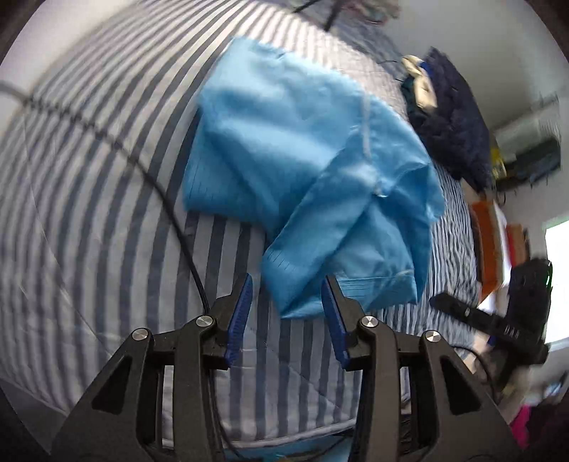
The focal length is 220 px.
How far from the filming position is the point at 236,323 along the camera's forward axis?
3.08 inches

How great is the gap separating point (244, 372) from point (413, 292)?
6.83 inches

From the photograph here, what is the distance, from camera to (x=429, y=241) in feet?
0.680

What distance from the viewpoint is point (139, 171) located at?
14.1 centimetres

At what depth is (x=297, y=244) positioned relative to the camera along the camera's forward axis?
162 millimetres

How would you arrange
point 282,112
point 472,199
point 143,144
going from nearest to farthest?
point 143,144 → point 282,112 → point 472,199

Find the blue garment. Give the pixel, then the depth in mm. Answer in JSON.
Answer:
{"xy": [294, 170], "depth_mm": 171}

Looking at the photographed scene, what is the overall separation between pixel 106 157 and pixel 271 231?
0.512 feet

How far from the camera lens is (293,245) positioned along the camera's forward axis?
0.162 metres

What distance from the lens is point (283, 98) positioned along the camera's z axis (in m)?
0.189

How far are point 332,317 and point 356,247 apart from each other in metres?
0.100

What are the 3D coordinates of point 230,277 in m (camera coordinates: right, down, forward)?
(-0.042, 0.040, 0.158)

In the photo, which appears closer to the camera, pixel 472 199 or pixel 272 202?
pixel 272 202

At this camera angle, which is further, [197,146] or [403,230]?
[403,230]

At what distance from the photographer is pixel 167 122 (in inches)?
6.28

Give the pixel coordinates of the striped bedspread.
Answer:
(89,213)

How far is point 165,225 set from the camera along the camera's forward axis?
0.144 m

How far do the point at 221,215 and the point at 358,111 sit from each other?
0.194m

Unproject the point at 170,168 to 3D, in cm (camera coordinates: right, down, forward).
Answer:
(-9.3, -4.5, 15.4)
